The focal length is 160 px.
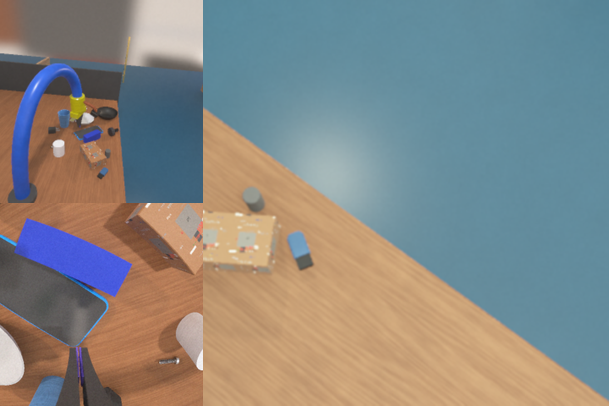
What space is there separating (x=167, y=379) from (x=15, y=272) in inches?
10.96

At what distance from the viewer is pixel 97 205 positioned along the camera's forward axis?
137 mm

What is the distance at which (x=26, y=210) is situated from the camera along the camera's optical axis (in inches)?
5.11

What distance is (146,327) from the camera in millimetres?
192

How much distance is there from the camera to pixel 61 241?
0.110 meters

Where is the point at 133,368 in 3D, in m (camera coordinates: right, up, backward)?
(0.049, -0.093, -0.217)

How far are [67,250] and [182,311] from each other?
15.9 cm

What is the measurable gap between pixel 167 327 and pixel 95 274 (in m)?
0.129

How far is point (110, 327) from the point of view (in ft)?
0.614

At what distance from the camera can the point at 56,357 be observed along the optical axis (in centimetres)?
19.9

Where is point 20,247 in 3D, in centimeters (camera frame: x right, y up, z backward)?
(-6.3, 4.7, -10.8)

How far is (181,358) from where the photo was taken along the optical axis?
0.220m

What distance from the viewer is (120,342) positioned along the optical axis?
0.197 m

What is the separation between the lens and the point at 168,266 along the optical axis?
166mm

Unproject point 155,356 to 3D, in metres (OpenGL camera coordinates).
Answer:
(0.081, -0.074, -0.212)
